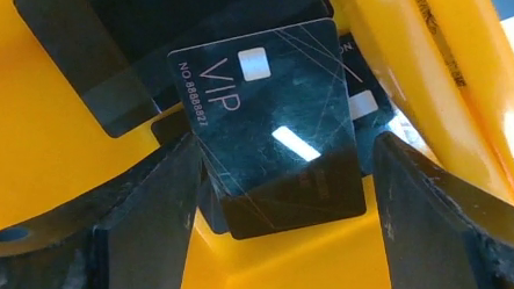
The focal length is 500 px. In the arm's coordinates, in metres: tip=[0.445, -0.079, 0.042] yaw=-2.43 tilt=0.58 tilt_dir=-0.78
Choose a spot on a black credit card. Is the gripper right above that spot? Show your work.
Black credit card: at (260, 80)
Spot straight below the gripper: (286, 136)
Error right in the image ≈ -0.008 m
Error up in the image ≈ 0.019 m
Image right, in the arm's axes = (cos(yaw), sin(yaw)) = (cos(-2.43), sin(-2.43)) = (-0.757, -0.653)
Image up, in the arm's axes = (-sin(yaw), cos(yaw)) = (0.653, -0.757)
Move = error right * image right + error up * image up = -0.008 * (-0.757, -0.653) + 0.019 * (0.653, -0.757) = (0.018, -0.009) m
Target = tip + move = (0.445, -0.079) + (0.018, -0.009) = (0.463, -0.088) m
Distance to move = sqrt(0.018^2 + (-0.009)^2) = 0.02012 m
Lined up (within 0.02 m)? 0.02012 >= 0.02, so no
